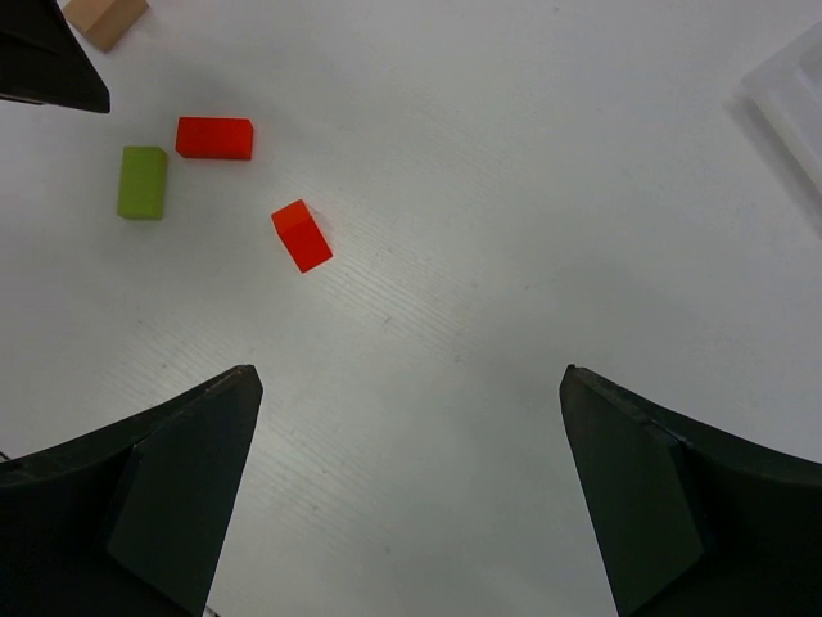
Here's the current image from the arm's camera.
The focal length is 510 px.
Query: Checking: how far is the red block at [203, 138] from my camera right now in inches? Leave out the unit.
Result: 13.7
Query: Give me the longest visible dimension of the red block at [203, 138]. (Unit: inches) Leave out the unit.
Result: 2.0
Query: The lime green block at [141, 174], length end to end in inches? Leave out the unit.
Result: 2.0
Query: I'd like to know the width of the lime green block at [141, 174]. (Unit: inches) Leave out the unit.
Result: 1.1
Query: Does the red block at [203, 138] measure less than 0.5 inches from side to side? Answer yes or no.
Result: No
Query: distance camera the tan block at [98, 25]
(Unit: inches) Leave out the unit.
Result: 13.8
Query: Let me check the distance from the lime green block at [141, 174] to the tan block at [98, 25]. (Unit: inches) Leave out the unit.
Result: 4.4
